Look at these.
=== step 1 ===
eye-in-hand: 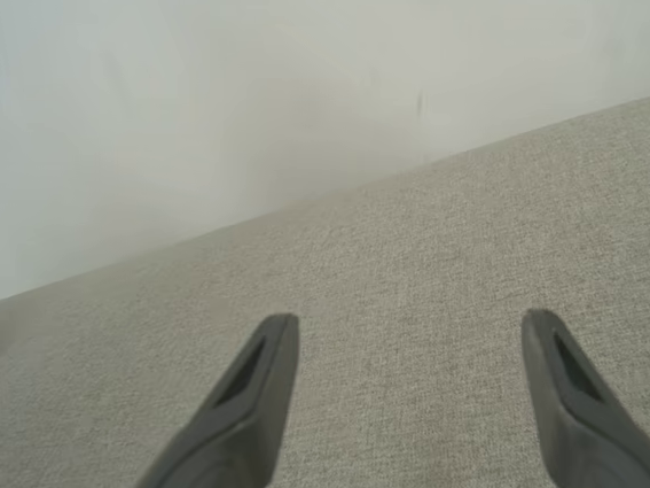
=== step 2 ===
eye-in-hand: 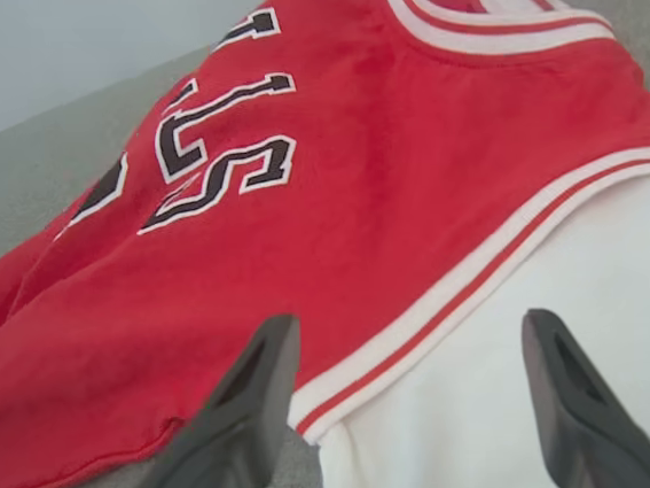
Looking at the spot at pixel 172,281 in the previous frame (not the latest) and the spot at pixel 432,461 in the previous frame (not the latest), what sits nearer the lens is the spot at pixel 432,461 in the previous frame (not the latest).
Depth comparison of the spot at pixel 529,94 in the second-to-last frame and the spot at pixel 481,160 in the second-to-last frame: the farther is the spot at pixel 529,94 in the second-to-last frame.
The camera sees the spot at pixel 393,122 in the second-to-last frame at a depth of 536 mm.
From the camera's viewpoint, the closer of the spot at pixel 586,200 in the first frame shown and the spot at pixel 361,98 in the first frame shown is the spot at pixel 586,200 in the first frame shown.
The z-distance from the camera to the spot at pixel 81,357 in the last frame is 227 mm.
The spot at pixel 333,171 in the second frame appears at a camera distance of 226 mm.
